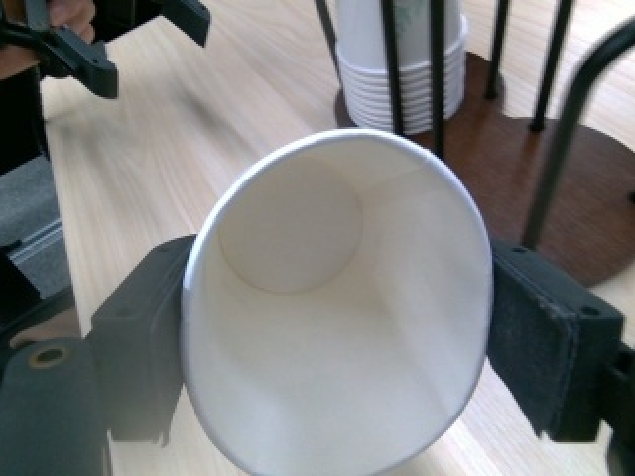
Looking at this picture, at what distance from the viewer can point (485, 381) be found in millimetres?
183

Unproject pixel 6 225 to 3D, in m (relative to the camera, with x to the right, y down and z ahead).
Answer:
(-1.065, -0.044, 1.421)

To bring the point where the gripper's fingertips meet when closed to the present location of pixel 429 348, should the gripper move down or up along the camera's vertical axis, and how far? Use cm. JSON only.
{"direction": "down", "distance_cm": 1.9}

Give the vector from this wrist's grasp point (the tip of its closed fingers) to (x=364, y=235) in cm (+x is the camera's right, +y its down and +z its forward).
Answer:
(1.2, -0.7, 3.4)

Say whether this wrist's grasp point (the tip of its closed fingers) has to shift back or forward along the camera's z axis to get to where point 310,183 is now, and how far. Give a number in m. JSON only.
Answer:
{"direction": "forward", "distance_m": 0.021}

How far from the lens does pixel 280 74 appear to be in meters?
0.351

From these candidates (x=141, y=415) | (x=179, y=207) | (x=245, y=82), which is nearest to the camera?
(x=141, y=415)

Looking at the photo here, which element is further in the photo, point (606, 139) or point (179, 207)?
point (179, 207)

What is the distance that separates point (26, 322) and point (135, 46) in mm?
318

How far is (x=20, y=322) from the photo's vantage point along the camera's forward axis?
1.482 ft

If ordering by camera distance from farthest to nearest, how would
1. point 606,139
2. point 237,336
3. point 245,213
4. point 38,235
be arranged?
point 38,235 > point 606,139 > point 245,213 > point 237,336

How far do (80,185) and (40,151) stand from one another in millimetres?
1326

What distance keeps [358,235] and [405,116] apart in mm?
125

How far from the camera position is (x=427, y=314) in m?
0.107

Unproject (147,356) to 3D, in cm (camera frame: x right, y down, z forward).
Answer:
(-2.6, 1.8, 6.5)

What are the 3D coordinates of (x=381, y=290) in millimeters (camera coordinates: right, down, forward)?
(19, 16, 131)

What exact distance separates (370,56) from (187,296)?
0.622ft

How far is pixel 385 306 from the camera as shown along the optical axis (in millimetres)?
127

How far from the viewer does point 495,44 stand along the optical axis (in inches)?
9.37

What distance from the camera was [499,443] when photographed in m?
0.169

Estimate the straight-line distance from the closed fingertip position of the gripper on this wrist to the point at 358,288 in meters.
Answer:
0.034

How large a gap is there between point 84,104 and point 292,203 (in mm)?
358

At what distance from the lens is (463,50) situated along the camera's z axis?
0.236m

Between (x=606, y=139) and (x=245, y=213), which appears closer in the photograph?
(x=245, y=213)

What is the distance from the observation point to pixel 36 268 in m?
1.259

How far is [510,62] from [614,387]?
0.280 meters
